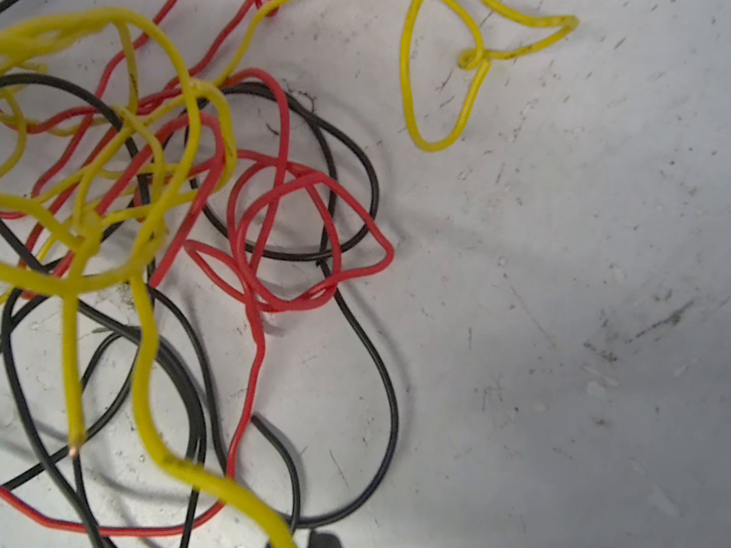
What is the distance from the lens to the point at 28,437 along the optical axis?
0.167 m

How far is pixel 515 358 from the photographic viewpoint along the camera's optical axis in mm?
179

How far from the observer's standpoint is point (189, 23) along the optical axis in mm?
198

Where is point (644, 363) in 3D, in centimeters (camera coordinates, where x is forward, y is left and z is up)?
(17.8, -8.7, -2.7)

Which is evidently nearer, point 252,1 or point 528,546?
point 528,546

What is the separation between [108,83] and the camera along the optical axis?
194mm

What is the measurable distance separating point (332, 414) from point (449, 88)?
4.58 inches

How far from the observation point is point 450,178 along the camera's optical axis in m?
0.187

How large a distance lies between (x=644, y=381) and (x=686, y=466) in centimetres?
2.6

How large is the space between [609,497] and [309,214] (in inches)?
5.08

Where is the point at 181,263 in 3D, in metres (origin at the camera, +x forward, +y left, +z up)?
(0.186, 0.070, 0.004)

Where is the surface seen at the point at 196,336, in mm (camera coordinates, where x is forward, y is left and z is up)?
(181, 63, -21)

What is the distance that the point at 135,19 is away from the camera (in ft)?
0.610

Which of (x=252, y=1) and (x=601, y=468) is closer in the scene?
(x=601, y=468)

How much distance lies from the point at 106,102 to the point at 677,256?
21.1cm

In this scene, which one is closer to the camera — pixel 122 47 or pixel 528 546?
pixel 528 546

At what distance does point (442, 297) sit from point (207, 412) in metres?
0.091

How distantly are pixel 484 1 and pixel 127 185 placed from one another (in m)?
0.145

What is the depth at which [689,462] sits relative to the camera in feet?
0.572

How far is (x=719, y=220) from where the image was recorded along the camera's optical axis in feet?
0.601

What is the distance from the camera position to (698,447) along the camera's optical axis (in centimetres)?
17.5
